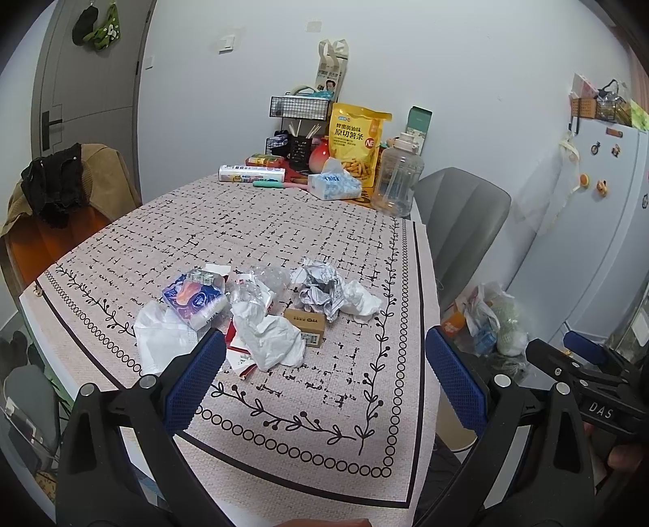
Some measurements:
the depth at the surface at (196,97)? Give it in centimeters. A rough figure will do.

108 cm

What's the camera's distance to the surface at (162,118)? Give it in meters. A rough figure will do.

1.19 m

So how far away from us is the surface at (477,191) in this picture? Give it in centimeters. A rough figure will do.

80 cm

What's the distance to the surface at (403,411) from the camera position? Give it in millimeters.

217 mm

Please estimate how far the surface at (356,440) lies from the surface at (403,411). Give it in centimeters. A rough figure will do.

6 cm

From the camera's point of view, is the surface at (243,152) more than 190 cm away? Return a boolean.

false

